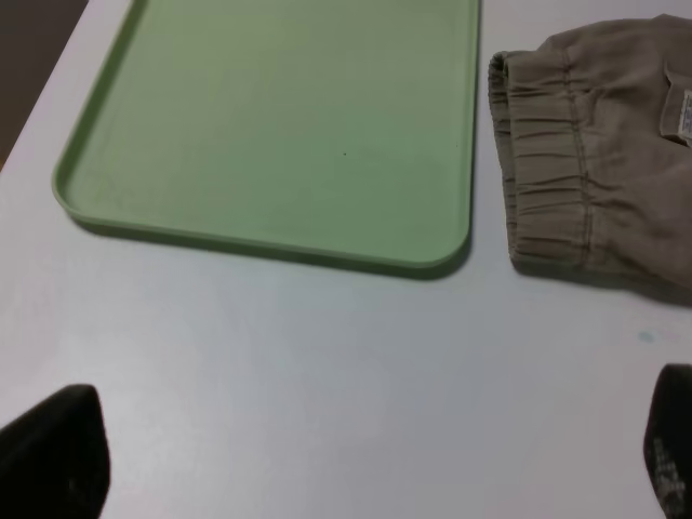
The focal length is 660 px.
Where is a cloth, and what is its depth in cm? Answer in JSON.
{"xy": [587, 107], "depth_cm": 44.4}
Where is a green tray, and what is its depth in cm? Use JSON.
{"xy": [270, 127], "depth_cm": 46.1}
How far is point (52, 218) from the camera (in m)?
0.411
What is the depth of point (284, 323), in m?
0.383
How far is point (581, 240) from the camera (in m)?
0.396
